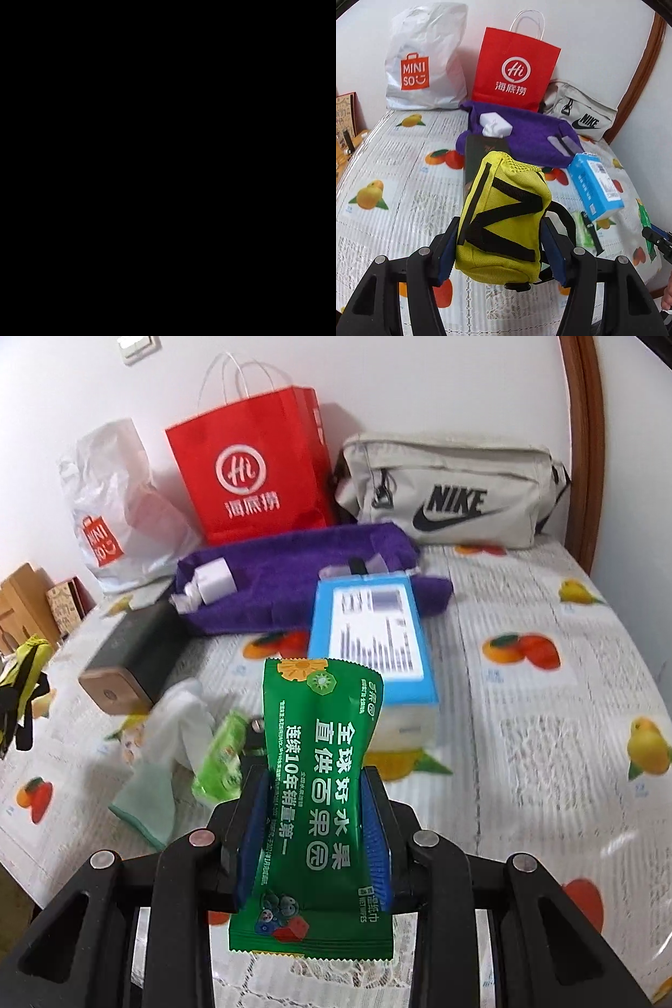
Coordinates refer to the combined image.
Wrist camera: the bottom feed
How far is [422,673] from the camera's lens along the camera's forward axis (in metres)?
0.216

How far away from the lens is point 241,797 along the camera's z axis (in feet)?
0.306

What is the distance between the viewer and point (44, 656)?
18.9 cm

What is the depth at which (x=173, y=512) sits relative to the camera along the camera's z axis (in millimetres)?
506

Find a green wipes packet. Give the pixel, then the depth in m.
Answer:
(315,809), 0.106 m

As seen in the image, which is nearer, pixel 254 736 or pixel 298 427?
pixel 254 736

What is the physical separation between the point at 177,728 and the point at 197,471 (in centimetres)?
45.1

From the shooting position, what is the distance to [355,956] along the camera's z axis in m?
0.074

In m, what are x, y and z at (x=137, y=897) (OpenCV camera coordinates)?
(-0.048, 0.055, 0.057)

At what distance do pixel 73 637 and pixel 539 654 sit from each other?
2.368 feet

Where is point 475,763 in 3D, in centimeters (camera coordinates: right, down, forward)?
(10.2, 6.5, 22.1)

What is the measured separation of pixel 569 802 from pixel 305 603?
0.302m

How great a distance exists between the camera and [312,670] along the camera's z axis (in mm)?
139

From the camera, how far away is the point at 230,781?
208 millimetres

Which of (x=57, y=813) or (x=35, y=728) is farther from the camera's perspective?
(x=35, y=728)

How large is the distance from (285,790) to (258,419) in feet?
1.671

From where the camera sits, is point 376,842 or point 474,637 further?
point 474,637

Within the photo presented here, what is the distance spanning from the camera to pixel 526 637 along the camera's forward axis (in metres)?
0.305
